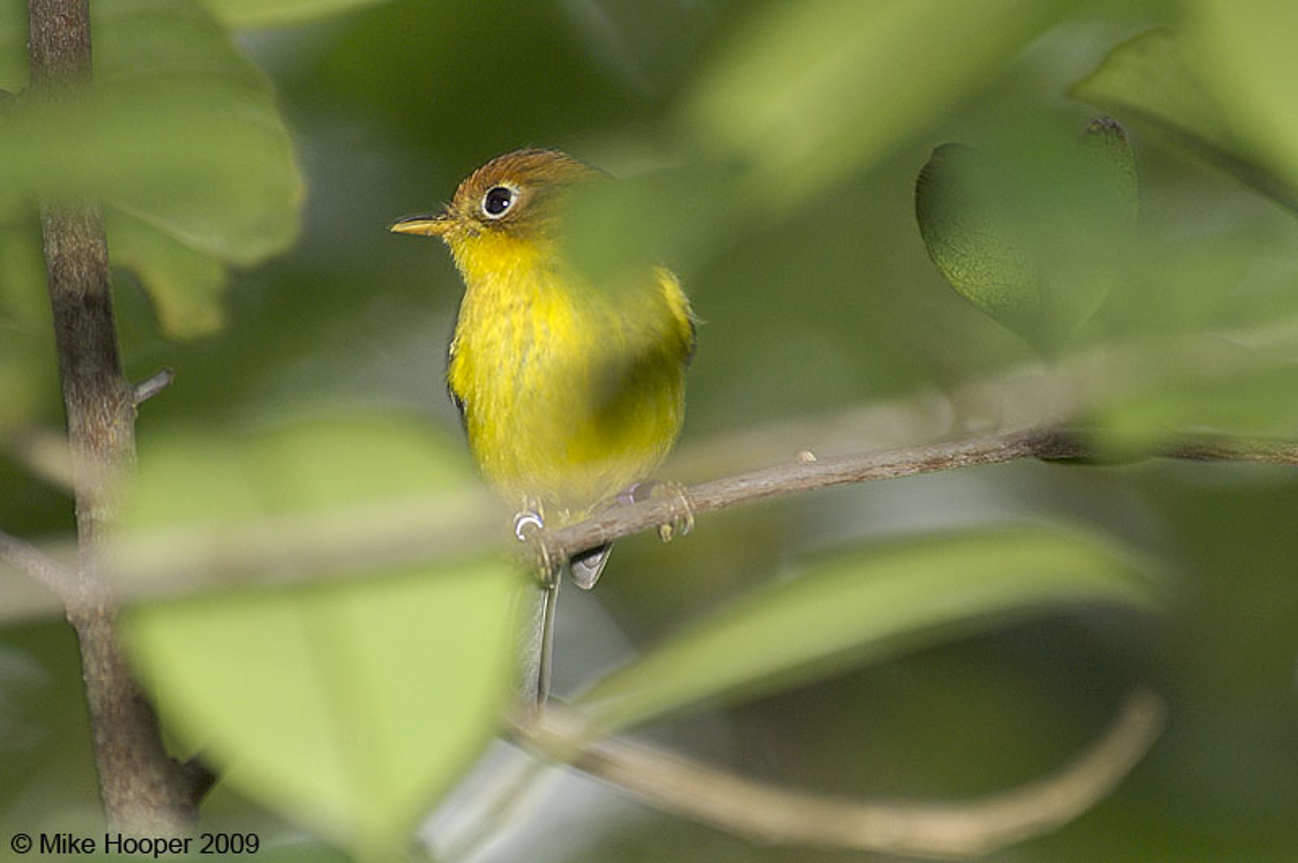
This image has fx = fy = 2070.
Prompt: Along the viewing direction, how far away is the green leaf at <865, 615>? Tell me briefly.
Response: Seen from the camera, the green leaf at <865, 615> lies at a depth of 30.7 centimeters.

